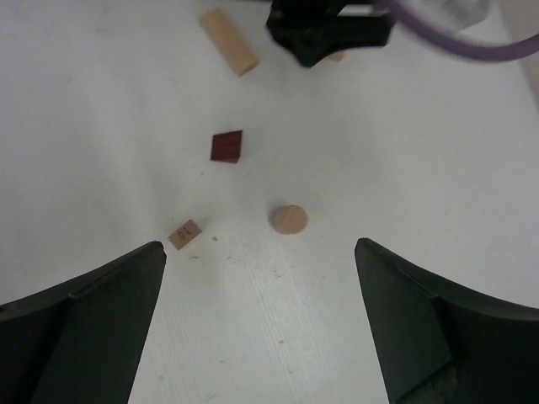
> Suppose the fingers open to 4.2 cm. Is the round block at pixel [288, 219] narrow enough to slip between them? Answer yes or no.
Yes.
> Judging by the image, which way, down or up, should the round block at pixel [288, 219] go to reach the cube at pixel [226, 146]?
up
